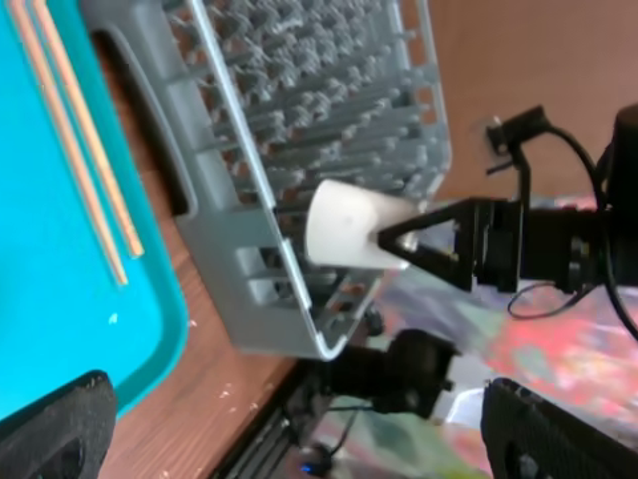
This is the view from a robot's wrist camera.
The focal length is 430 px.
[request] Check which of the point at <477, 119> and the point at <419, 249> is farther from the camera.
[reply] The point at <477, 119>.
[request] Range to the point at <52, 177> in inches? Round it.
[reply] Roughly 11 in.
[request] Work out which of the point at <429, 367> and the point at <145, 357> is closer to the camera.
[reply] The point at <145, 357>.
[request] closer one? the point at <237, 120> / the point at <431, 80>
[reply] The point at <237, 120>.
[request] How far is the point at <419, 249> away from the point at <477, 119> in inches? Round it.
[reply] Roughly 24 in.
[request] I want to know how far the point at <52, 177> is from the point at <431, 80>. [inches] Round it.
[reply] Roughly 22 in.
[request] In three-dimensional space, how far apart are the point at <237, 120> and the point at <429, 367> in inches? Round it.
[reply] Roughly 12 in.
